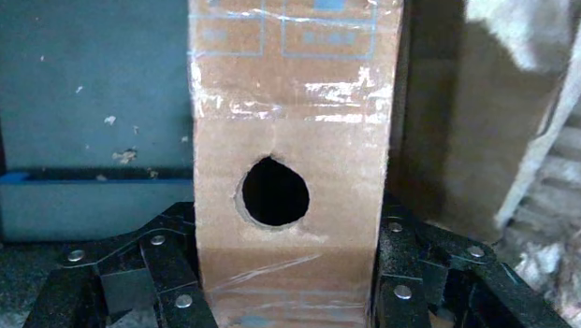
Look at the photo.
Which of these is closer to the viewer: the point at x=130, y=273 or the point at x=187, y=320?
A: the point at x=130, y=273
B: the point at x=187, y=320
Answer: B
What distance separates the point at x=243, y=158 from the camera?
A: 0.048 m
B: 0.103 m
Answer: B
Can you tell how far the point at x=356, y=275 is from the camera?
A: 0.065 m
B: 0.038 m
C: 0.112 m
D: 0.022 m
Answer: C
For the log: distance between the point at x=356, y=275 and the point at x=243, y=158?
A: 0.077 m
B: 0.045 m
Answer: B
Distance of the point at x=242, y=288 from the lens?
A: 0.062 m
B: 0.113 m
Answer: B
